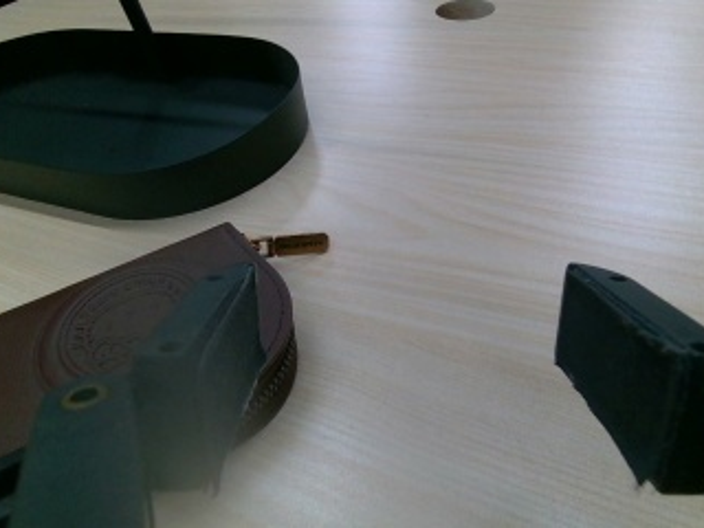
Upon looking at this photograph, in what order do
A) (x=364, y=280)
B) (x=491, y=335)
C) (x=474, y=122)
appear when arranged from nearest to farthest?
(x=491, y=335), (x=364, y=280), (x=474, y=122)

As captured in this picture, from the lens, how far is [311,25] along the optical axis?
0.408m

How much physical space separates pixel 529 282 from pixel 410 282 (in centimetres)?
4.8

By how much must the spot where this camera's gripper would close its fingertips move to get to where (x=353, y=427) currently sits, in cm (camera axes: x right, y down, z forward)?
(-1.2, 4.8, 4.8)

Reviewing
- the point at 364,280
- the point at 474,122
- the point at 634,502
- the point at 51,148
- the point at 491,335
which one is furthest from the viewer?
the point at 51,148

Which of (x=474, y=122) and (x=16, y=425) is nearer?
(x=16, y=425)

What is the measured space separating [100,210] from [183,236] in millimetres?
53

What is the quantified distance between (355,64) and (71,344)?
269mm

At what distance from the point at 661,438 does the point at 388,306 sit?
5.11 inches

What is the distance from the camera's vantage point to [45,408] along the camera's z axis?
6.3 centimetres

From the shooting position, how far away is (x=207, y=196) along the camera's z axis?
0.812ft

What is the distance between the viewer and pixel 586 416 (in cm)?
15.2

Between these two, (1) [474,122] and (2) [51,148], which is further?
(2) [51,148]

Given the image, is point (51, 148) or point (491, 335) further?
point (51, 148)

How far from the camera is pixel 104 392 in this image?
2.60 inches

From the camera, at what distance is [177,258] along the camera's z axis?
0.188 m

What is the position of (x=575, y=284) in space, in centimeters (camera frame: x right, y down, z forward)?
(4.2, 0.4, 8.9)

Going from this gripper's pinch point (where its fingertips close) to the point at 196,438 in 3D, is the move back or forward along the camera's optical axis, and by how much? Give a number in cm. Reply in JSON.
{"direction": "back", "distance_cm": 3.9}

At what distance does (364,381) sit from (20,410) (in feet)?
0.352

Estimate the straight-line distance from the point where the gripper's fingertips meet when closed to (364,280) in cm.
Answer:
9.2

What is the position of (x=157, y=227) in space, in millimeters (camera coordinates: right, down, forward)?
(-99, -18, 245)

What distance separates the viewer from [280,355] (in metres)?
0.155

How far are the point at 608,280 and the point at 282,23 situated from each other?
0.413 m

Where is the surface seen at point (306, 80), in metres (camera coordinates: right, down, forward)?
(-0.032, -0.130, 0.339)

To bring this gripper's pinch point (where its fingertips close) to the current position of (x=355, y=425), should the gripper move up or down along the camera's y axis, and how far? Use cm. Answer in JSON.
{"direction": "down", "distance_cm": 4.8}

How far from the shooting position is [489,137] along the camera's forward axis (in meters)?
0.264

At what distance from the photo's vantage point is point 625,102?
27.1 centimetres
